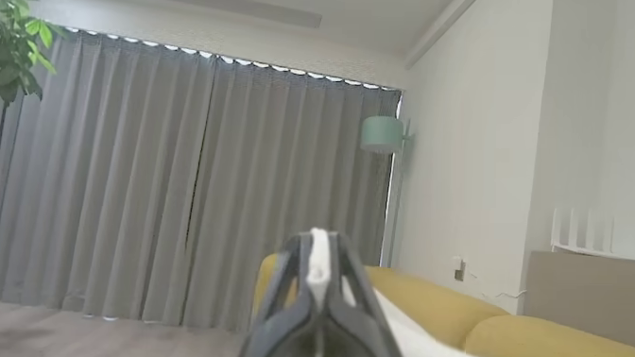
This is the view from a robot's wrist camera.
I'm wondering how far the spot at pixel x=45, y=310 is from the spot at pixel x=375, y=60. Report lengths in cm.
They're about 306.7 centimetres apart.
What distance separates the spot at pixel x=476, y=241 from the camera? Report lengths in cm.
It's about 209.9 centimetres away.
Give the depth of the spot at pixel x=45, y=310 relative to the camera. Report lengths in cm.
The depth is 312.4 centimetres.
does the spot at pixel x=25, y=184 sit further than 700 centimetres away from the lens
No
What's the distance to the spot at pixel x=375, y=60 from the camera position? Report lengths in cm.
Roughly 376.2 centimetres from the viewpoint.
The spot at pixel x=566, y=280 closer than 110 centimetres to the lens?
No
